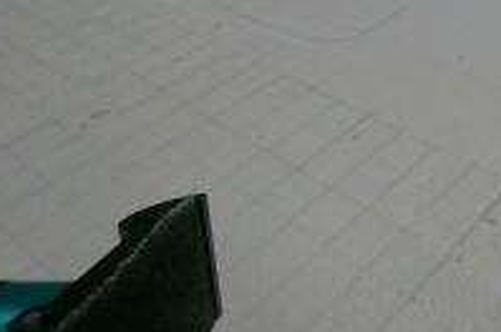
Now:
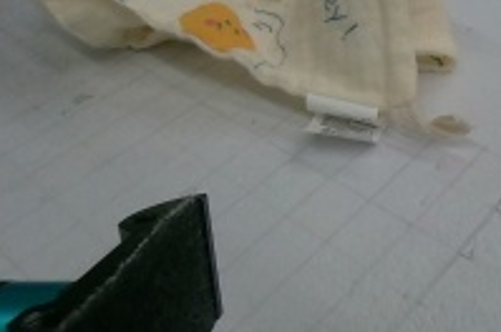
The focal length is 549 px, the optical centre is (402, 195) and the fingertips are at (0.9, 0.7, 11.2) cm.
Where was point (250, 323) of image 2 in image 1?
[256, 315]
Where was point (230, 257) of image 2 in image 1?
[237, 258]
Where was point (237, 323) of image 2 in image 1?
[244, 315]
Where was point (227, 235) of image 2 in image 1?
[234, 238]
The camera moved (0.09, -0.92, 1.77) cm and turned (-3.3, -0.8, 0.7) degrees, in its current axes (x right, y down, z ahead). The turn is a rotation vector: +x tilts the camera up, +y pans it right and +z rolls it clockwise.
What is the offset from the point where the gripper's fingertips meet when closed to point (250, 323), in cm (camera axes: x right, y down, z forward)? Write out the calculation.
Match in image 1: (256, 315)
Lens distortion: small
Corrected for the turn = (256, 315) rotated by (3.3, 0.8, -0.7) degrees = (267, 284)
Shift in y = 284 - 323 = -39 px
Pixels from centre = 284 - 195 = 89 px
Depth = (focal length · move down - pixels from centre · move ahead) / shift = (549 · (-0.92) - 89 · 1.77) / (-39) = (-505.08 - 157.53) / (-39) = -662.61 / (-39) = 17.0 cm
Right of the camera = (x - centre x) · depth / focal length = (250 - 402) · 17.0 / 549 = -4.7 cm
Down from the camera = (y - centre y) · depth / focal length = (323 - 195) · 17.0 / 549 = 4.0 cm
Offset = (right, down, depth) - fingertips = (-4.7, 4.0, 17.0) - (0.9, 0.7, 11.2) = (-5.6, 3.3, 5.8) cm
Is that point where the fingertips would close? no
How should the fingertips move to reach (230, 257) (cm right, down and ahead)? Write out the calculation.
Match in image 1: (237, 258)
Lens distortion: small
Corrected for the turn = (237, 258) rotated by (3.3, 0.8, -0.7) degrees = (247, 228)
Shift in y = 228 - 257 = -29 px
Pixels from centre = 228 - 195 = 33 px
Depth = (focal length · move down - pixels from centre · move ahead) / shift = (549 · (-0.92) - 33 · 1.77) / (-29) = (-505.08 - 58.41) / (-29) = -563.49 / (-29) = 19.4 cm
Right of the camera = (x - centre x) · depth / focal length = (230 - 402) · 19.4 / 549 = -6.1 cm
Down from the camera = (y - centre y) · depth / focal length = (257 - 195) · 19.4 / 549 = 2.2 cm
Offset = (right, down, depth) - fingertips = (-6.1, 2.2, 19.4) - (0.9, 0.7, 11.2) = (-7.0, 1.5, 8.2) cm
Is that point where the fingertips would close? no
